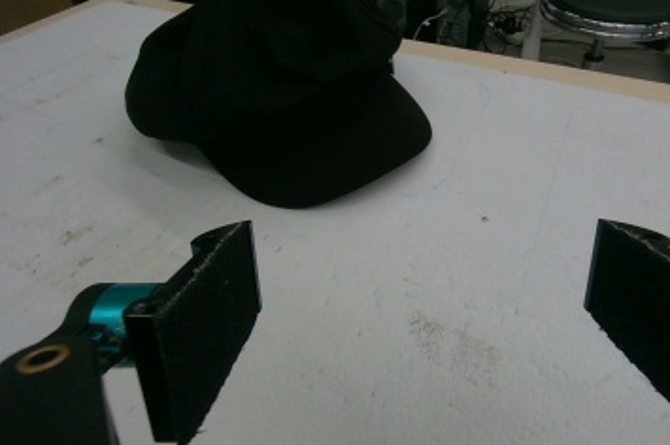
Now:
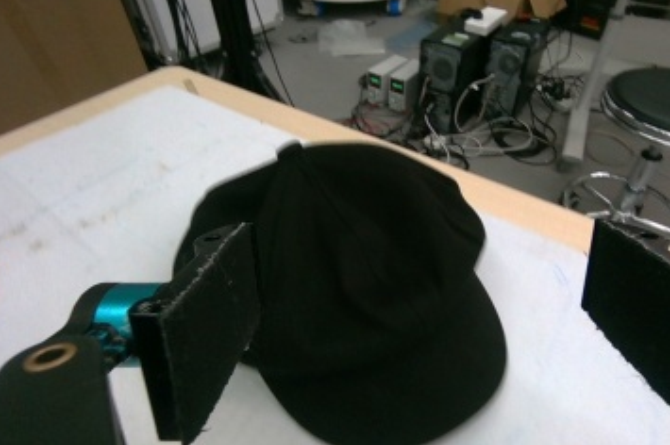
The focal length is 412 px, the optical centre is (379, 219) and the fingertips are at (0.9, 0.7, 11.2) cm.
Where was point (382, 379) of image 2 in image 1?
[317, 142]
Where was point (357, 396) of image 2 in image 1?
[296, 156]
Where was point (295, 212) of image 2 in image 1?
[225, 21]
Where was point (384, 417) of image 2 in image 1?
[321, 168]
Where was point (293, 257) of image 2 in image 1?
[226, 50]
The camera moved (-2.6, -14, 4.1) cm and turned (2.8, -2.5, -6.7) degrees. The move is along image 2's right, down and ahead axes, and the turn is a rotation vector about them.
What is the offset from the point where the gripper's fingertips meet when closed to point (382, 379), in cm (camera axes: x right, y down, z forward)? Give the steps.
In image 1: (317, 142)
Lens distortion: small
Without the rotation = (317, 142) rotated by (-2.8, 2.5, 6.7) degrees = (344, 157)
Parallax in y = 157 − 379 = -222 px
Pixels from centre = 157 − 219 = -62 px
Depth = (focal length × move down − pixels from centre × move ahead) ÷ parallax = (412 × (-14) − (-62) × 4.1) ÷ (-222) = (-5768 − (-254.2)) ÷ (-222) = -5513.8 ÷ (-222) = 24.8 cm
Right of the camera = (x − centre x) × depth ÷ focal length = (382 − 379) × 24.8 ÷ 412 = 0.2 cm
Down from the camera = (y − centre y) × depth ÷ focal length = (379 − 219) × 24.8 ÷ 412 = 9.6 cm
Offset = (right, down, depth) − fingertips = (0.2, 9.6, 24.8) − (0.9, 0.7, 11.2) = (-0.7, 8.9, 13.6) cm
Between the fingers? no
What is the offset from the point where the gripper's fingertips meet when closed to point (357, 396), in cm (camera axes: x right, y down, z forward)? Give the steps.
In image 1: (296, 156)
Lens distortion: small
Without the rotation = (296, 156) rotated by (-2.8, 2.5, 6.7) degrees = (322, 169)
Parallax in y = 169 − 396 = -227 px
Pixels from centre = 169 − 219 = -50 px
Depth = (focal length × move down − pixels from centre × move ahead) ÷ parallax = (412 × (-14) − (-50) × 4.1) ÷ (-227) = (-5768 − (-205)) ÷ (-227) = -5563 ÷ (-227) = 24.5 cm
Right of the camera = (x − centre x) × depth ÷ focal length = (357 − 379) × 24.5 ÷ 412 = -1.3 cm
Down from the camera = (y − centre y) × depth ÷ focal length = (396 − 219) × 24.5 ÷ 412 = 10.5 cm
Offset = (right, down, depth) − fingertips = (-1.3, 10.5, 24.5) − (0.9, 0.7, 11.2) = (-2.2, 9.8, 13.3) cm
Between the fingers? no
